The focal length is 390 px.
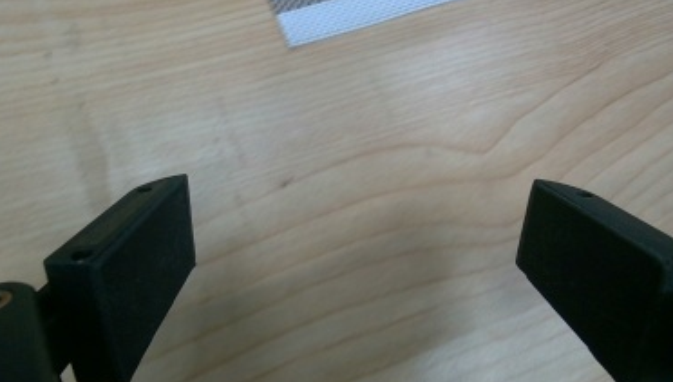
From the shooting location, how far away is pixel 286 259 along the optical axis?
11.7 cm

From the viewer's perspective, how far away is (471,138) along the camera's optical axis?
0.132m

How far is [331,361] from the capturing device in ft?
0.367

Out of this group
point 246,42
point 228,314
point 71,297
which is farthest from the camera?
point 246,42

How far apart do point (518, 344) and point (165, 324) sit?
4.04 inches

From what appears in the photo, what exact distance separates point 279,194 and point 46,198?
70mm

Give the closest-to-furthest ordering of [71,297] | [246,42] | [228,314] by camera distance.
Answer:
[71,297]
[228,314]
[246,42]

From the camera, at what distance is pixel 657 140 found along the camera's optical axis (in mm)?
140

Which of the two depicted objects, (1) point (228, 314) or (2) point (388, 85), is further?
(2) point (388, 85)

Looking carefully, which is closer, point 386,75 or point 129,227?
point 129,227

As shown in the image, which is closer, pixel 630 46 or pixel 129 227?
pixel 129 227

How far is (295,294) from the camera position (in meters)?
0.115

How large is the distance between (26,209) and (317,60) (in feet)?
0.333

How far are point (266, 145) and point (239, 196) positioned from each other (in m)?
0.018

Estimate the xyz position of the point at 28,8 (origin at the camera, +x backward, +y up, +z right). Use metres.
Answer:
(-0.127, 0.062, -0.105)

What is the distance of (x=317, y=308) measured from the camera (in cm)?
11.5

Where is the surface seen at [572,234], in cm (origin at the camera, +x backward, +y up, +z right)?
(-8.1, -0.9, 4.7)

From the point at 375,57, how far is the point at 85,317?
4.47 inches

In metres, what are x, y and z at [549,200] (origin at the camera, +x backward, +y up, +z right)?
(-0.087, -0.002, 0.046)

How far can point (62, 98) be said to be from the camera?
0.121 metres

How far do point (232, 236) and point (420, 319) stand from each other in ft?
0.200

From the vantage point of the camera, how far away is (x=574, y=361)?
0.390 ft

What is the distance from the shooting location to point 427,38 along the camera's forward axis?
0.140 metres
